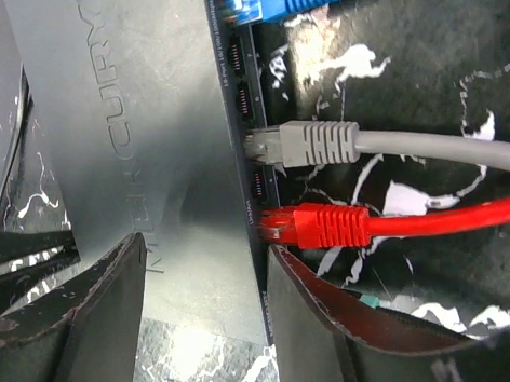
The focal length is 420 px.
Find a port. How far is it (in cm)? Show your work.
Position in the image: (236, 58)
Endpoints: (232, 37), (238, 75)
Size in the image = √((238 − 232)² + (75 − 37)²) = 38 px
True size ≈ 1.2 cm
Distance = focal length × true size ÷ size in the image = 420 × 1.2 ÷ 38 = 13.3 cm
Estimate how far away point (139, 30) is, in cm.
13.9
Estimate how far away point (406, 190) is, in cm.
13.0
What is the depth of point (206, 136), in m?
0.14
